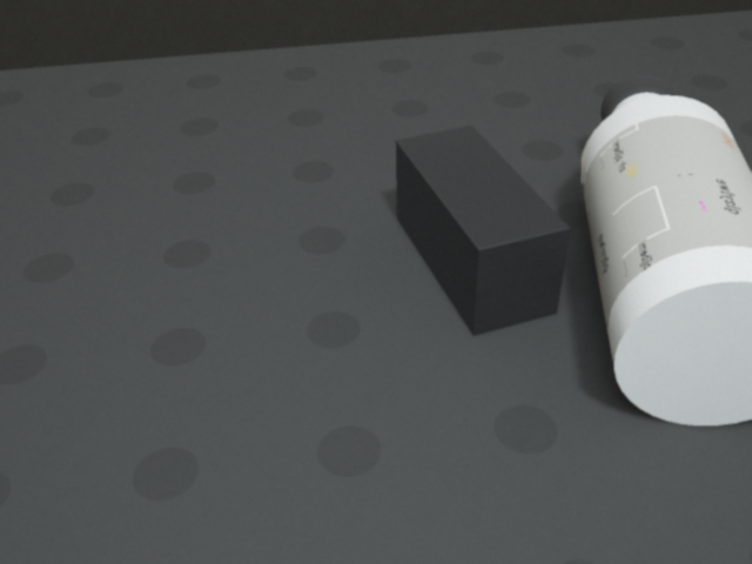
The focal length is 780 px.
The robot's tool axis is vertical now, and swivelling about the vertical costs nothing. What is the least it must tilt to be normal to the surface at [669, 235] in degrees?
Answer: 29 degrees
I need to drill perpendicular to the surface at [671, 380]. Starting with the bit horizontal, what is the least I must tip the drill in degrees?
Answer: 0 degrees
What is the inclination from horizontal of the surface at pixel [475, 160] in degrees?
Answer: 0 degrees
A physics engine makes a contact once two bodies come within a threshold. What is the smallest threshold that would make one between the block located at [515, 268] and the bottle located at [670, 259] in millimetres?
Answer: 10 millimeters
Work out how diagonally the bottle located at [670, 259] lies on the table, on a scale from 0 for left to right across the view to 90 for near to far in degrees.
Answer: 84 degrees
